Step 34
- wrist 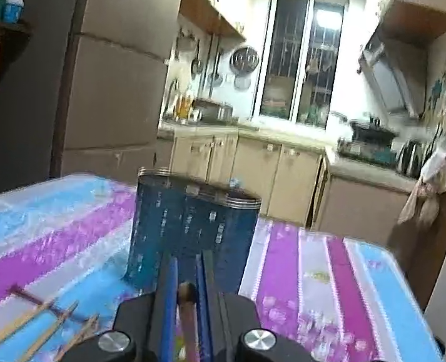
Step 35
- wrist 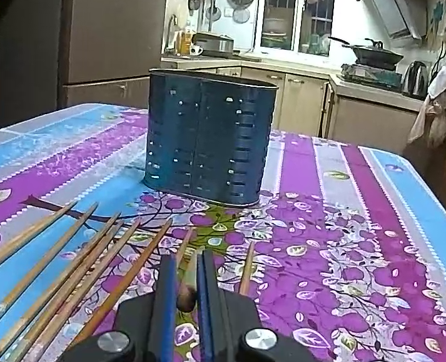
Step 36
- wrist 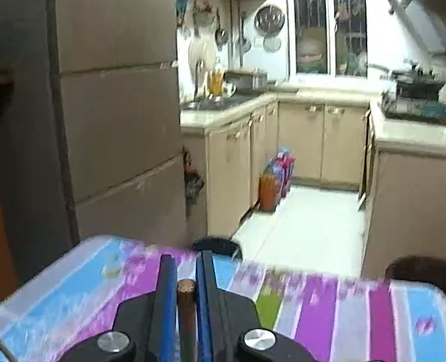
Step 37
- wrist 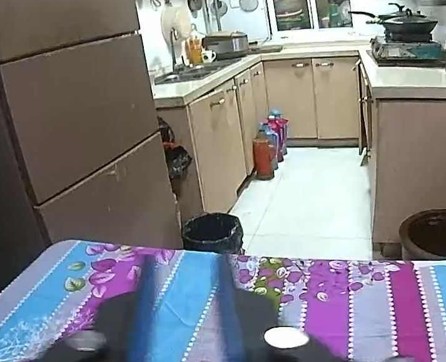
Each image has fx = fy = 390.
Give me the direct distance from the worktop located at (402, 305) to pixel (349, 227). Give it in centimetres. Taking depth into account, the worktop located at (402, 305) and pixel (349, 227) are 158.8 centimetres apart.
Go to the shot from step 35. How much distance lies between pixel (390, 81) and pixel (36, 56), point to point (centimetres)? The vector from pixel (390, 81) to pixel (36, 56) has a length of 195.5 centimetres.
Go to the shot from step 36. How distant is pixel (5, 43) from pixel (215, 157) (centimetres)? The straight-line distance between pixel (215, 157) and pixel (5, 43) is 122.8 centimetres.
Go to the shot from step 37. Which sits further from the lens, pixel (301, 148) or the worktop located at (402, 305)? Of the worktop located at (402, 305) and pixel (301, 148), the more distant from the viewpoint is pixel (301, 148).
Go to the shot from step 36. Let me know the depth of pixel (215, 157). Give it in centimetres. From where the picture was taken, pixel (215, 157) is about 198.0 centimetres away.
